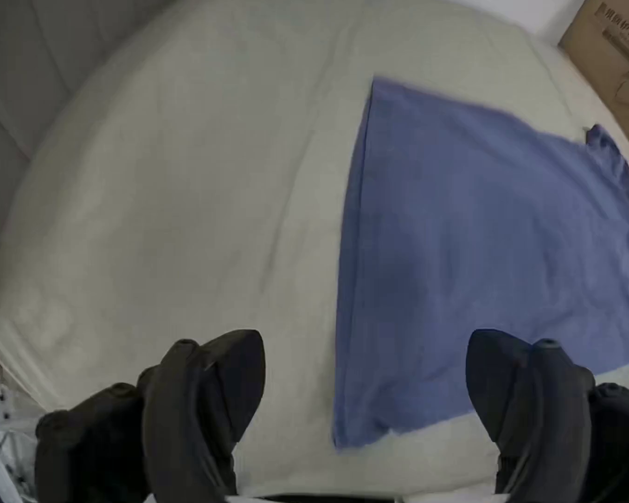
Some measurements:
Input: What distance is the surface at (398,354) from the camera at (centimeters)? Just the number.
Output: 20.2
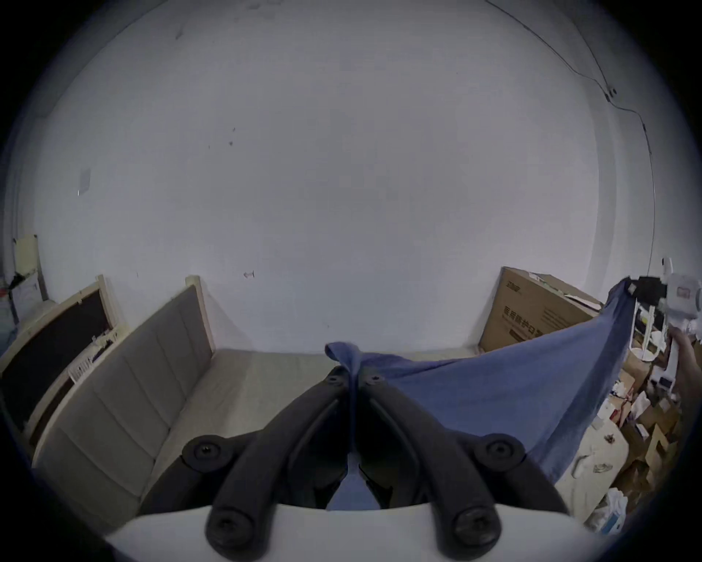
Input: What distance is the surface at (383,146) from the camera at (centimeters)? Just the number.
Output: 69.1
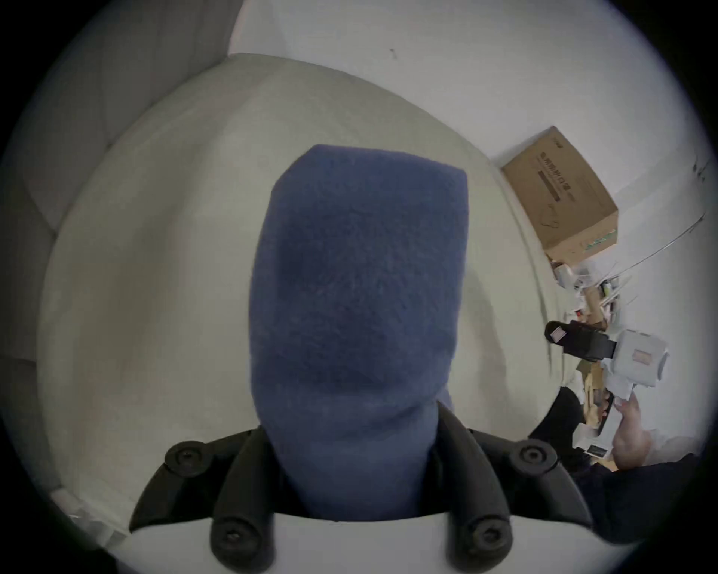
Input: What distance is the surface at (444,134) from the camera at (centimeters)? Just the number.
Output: 63.3
